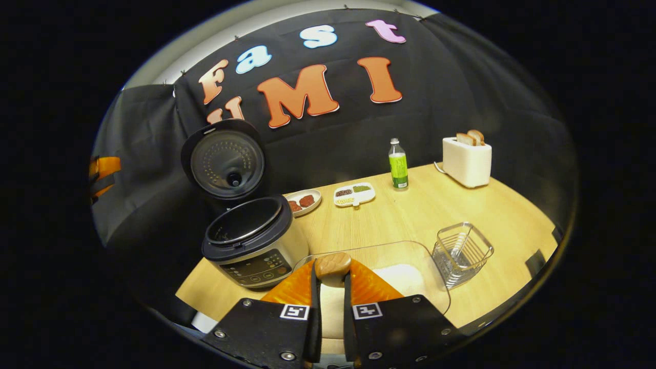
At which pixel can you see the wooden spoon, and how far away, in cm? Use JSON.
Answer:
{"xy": [333, 264], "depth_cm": 11.4}

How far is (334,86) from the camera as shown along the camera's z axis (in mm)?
644

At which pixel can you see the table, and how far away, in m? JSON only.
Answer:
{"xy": [441, 205], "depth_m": 0.405}

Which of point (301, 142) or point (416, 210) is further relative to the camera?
point (301, 142)

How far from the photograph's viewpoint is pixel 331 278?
0.357 ft

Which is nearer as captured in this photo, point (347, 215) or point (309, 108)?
point (347, 215)

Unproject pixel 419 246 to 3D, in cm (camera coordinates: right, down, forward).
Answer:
(19.6, 14.2, 29.4)

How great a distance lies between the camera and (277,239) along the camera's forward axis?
0.26 metres

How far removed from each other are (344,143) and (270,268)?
2.238ft

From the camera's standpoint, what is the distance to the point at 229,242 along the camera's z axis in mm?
244

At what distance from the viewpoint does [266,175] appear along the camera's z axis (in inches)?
16.47

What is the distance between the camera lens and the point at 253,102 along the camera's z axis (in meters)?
0.70

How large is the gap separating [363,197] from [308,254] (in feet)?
1.03

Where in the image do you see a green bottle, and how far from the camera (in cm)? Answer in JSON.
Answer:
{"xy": [398, 164], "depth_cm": 52.7}

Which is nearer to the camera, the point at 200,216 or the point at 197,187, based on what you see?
the point at 197,187

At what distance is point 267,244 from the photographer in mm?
246

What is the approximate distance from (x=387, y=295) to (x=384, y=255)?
0.26 m

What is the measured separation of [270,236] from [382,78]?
858 mm

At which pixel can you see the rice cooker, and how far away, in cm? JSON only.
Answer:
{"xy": [251, 241], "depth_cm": 25.1}

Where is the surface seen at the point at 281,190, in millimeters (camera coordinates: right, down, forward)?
(-277, 17, 921)

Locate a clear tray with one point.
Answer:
(410, 251)

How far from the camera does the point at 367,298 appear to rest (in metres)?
0.08

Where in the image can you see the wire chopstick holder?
[461, 251]
